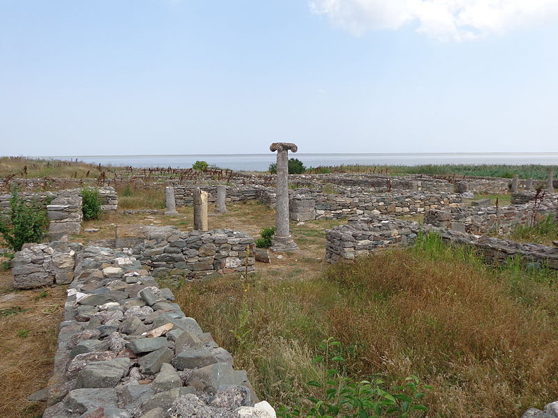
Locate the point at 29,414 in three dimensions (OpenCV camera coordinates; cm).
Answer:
(-205, 169, 278)

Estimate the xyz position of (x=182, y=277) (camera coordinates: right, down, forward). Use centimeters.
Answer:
(-187, 133, 655)

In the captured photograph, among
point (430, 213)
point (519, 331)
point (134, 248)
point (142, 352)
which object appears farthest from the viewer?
point (430, 213)

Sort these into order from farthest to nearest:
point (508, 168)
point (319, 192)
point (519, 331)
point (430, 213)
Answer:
1. point (508, 168)
2. point (319, 192)
3. point (430, 213)
4. point (519, 331)

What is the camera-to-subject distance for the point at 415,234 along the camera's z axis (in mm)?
8570

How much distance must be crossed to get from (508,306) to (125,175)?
1020 inches

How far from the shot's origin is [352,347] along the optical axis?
12.9 ft

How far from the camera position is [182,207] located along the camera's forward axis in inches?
682

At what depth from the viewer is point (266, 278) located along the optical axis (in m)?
6.98

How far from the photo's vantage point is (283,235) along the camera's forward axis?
9922 mm

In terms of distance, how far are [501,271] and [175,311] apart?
6.18 metres

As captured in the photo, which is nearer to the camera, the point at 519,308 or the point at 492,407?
the point at 492,407

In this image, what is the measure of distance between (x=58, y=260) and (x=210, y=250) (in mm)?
2636

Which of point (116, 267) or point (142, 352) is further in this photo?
point (116, 267)

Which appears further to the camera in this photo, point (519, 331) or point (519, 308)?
point (519, 308)

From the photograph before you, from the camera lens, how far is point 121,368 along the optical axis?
2.29 meters

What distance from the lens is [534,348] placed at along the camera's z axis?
12.3ft

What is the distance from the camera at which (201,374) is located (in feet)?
7.16

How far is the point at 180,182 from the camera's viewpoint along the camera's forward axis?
20.2m

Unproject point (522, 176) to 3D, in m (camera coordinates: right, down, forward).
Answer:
(22.70, -3.03, 31.58)

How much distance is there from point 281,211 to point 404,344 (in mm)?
6426

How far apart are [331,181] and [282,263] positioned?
17.7m

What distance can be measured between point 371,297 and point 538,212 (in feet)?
30.5
